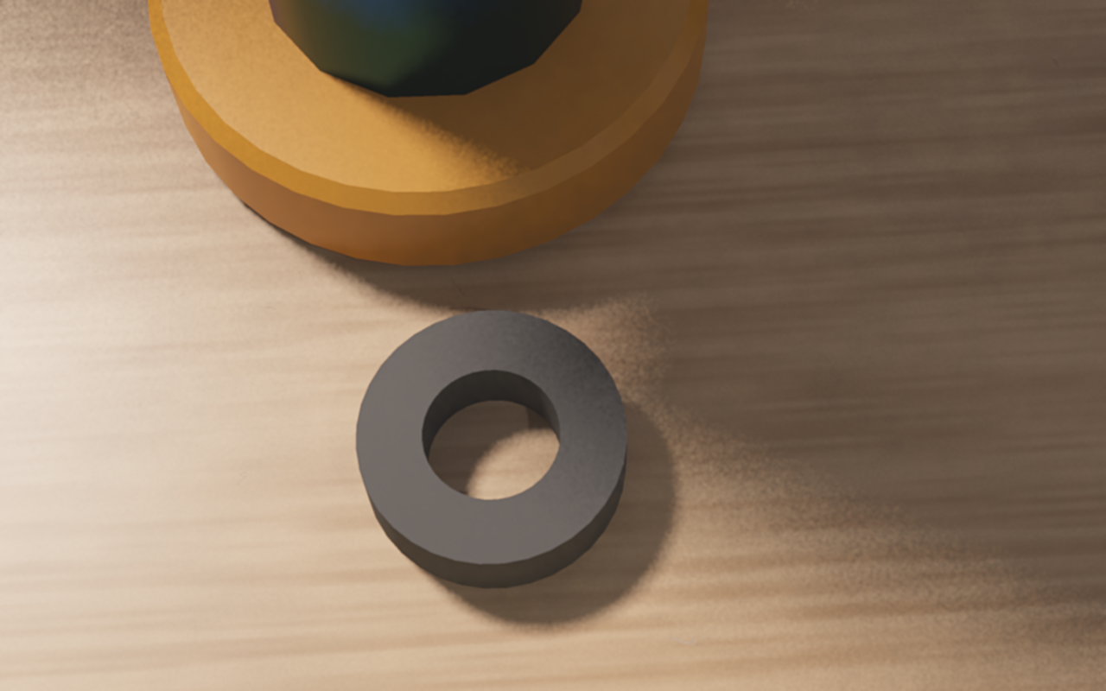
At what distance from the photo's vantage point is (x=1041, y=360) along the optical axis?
478 millimetres

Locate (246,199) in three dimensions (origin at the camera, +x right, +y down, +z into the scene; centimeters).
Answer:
(-7.7, -3.6, 49.3)

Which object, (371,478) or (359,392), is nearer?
(371,478)

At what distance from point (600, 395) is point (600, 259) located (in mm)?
48

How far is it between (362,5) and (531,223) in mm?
71

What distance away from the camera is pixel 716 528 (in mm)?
463

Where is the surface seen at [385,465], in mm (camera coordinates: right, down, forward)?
(-38, 28, 450)

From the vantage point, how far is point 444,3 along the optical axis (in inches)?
17.14

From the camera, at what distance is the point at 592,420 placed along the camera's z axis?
45.4 centimetres

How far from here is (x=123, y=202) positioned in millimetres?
501

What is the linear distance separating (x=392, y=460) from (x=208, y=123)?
0.095 m

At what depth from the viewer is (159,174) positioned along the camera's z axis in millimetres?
504

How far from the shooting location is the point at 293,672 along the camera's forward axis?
451 millimetres

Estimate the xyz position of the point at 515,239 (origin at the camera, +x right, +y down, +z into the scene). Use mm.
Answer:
(-9, -26, 482)

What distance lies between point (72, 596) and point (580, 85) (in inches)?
6.69

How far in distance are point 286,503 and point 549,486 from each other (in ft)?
0.216

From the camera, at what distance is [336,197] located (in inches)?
18.26

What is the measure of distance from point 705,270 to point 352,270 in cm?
8.8

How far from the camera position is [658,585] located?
0.457m
